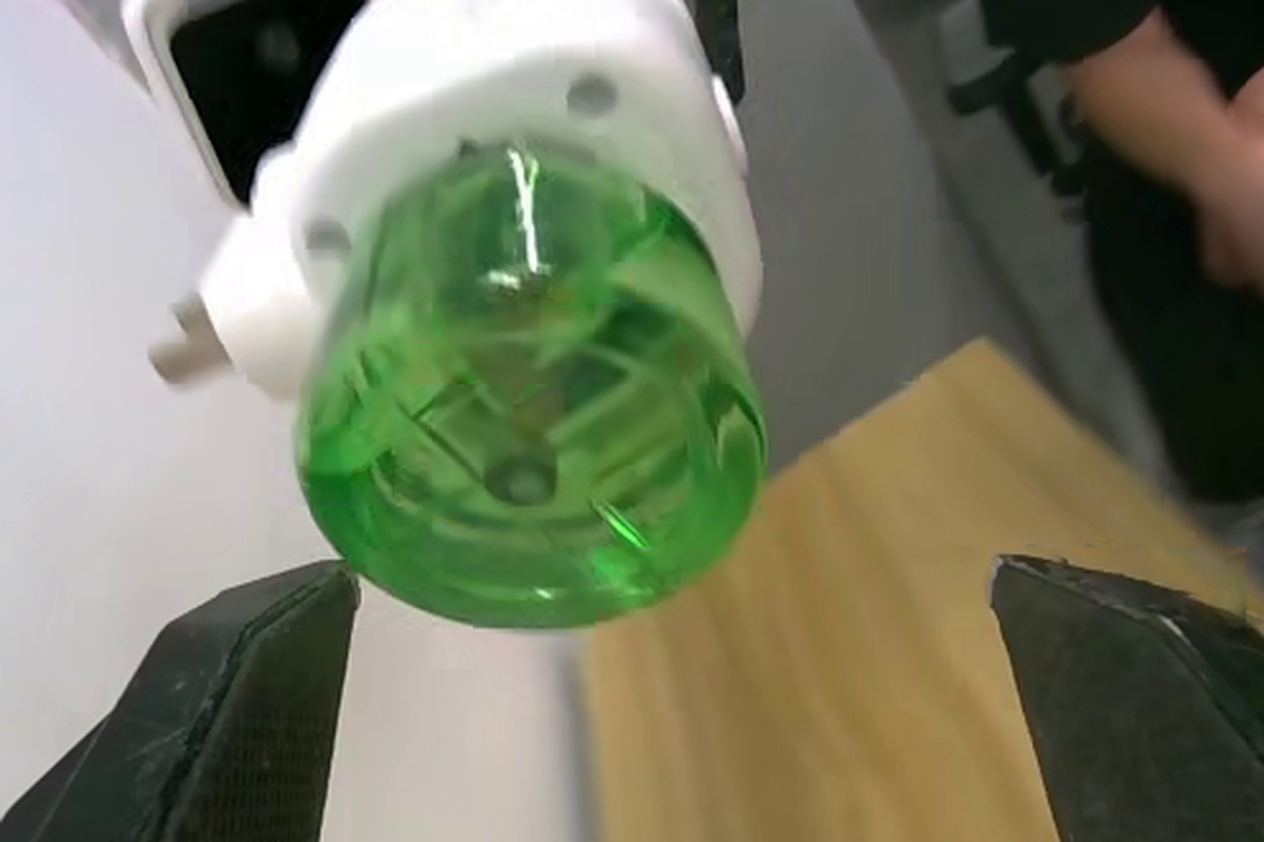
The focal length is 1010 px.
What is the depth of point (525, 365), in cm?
9.3
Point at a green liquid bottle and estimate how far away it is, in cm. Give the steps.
Location: (530, 441)
Edges: (471, 622), (620, 176)
Span in pixels = sqrt((620 - 471)**2 + (622 - 176)**2) = 470 px
True span ~ 4.9 cm
Depth = focal length * true span / span in pixels = 1010 * 4.9 / 470 = 10.5 cm
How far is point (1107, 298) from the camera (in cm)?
90.3
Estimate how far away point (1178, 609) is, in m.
0.08
